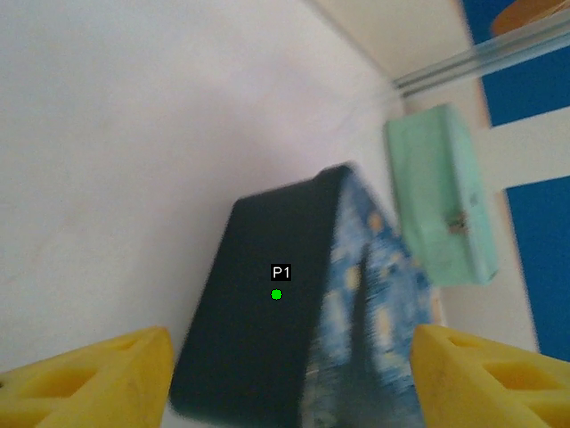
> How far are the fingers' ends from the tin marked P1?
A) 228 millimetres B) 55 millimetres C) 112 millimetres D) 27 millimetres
B)
